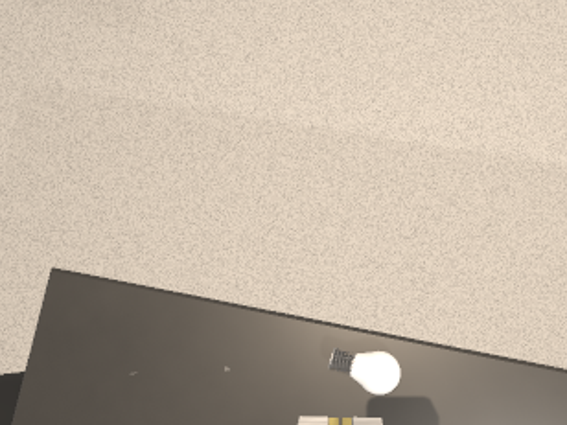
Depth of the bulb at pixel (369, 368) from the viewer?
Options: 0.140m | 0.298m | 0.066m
0.298m
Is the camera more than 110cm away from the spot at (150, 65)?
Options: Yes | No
Yes
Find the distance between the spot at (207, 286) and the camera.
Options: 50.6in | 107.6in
50.6in
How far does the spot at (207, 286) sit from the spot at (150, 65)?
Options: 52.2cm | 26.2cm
52.2cm
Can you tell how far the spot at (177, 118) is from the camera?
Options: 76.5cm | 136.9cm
136.9cm
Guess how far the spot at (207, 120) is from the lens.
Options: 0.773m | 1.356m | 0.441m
1.356m
